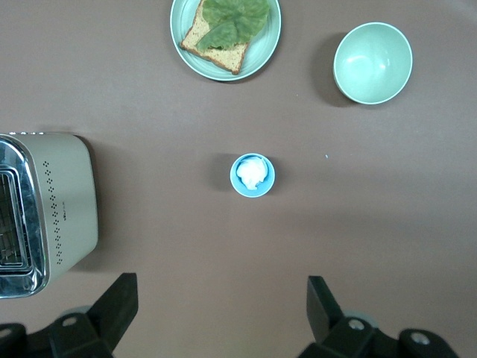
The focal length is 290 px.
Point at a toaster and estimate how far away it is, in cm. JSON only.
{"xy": [48, 212], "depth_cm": 43.5}
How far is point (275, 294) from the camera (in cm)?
62.0
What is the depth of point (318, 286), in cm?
13.6
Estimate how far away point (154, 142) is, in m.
0.569
